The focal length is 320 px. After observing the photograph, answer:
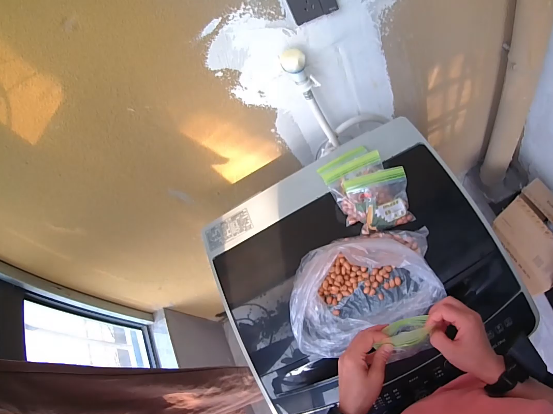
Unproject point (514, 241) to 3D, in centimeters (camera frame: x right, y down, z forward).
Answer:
(81.4, 11.2, 86.5)

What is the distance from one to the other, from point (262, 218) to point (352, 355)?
36.5 cm

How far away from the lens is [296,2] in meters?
0.486

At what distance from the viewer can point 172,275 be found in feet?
3.582

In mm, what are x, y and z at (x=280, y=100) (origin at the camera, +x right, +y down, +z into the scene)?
(4, -234, 672)

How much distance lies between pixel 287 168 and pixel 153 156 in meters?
0.359

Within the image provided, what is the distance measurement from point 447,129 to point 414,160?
12.28 inches

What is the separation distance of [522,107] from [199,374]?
1131 millimetres

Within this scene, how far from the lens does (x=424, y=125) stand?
0.915 meters

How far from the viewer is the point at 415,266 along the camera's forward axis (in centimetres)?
46.0

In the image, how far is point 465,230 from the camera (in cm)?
127.2

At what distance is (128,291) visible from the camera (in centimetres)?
105.5

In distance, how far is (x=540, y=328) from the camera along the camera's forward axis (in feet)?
3.087

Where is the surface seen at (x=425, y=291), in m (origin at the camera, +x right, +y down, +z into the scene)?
(0.248, 0.143, 0.478)

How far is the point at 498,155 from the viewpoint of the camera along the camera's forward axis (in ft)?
3.254

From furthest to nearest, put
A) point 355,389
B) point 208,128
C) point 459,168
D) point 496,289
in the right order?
point 459,168, point 496,289, point 208,128, point 355,389

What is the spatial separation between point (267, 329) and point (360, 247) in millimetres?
907

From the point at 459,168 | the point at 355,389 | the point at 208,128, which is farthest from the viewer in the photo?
the point at 459,168

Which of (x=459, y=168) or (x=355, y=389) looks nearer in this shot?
(x=355, y=389)

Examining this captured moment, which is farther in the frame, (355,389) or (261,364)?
(261,364)

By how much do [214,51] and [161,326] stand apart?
3.748 ft

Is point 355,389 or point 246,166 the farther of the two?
point 246,166

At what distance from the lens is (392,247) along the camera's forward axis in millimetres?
476
